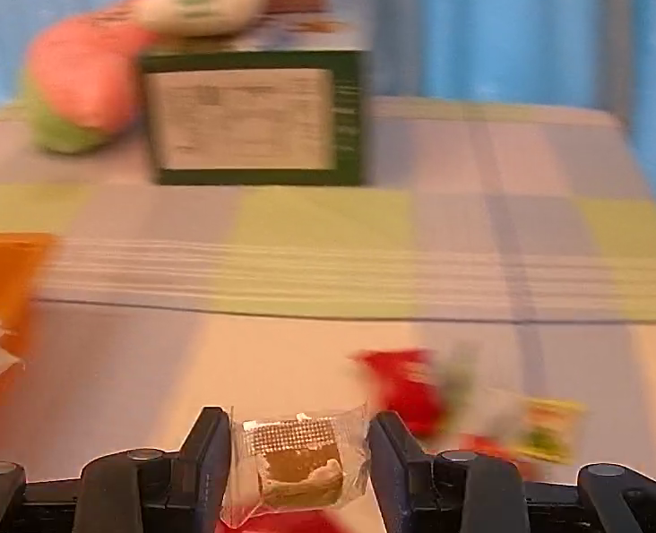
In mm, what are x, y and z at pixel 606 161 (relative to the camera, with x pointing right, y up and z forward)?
(283, 106, 636)

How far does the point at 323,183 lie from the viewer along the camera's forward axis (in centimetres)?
60.0

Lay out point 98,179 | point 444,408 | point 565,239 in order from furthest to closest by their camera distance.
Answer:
1. point 98,179
2. point 565,239
3. point 444,408

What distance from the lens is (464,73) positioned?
0.869m

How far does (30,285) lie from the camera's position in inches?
15.47

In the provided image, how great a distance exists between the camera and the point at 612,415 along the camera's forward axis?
372mm

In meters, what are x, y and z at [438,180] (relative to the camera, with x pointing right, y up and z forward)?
(0.101, 0.078, 0.608)

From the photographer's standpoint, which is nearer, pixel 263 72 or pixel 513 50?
pixel 263 72

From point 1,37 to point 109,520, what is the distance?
4.352 ft

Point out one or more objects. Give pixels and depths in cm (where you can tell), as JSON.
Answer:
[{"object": "green box", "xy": [255, 112], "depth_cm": 57.0}, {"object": "small clear-wrapped brown candy", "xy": [303, 459]}]

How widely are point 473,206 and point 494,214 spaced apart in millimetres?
21

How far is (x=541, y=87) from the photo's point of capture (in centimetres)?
83.8

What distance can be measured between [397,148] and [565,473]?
40.0cm

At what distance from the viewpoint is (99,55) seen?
634 millimetres

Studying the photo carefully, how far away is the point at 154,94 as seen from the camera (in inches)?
22.36

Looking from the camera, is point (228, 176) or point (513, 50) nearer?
point (228, 176)

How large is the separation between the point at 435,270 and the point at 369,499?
0.207 metres

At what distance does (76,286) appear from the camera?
49.4 cm
